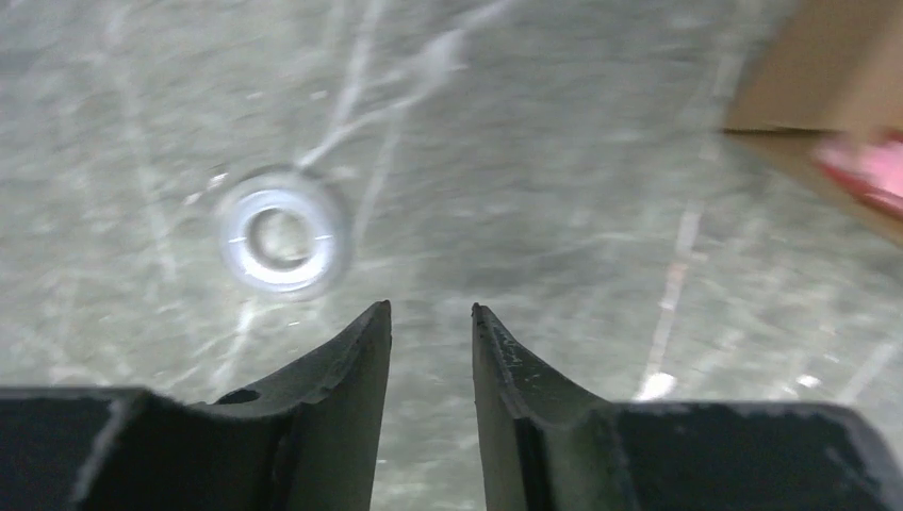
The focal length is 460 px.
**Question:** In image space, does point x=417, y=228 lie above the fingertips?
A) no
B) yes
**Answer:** B)

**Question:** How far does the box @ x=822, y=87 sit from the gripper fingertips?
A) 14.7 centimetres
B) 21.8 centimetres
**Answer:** A)

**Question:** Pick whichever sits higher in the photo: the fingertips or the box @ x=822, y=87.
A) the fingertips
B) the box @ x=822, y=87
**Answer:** B)

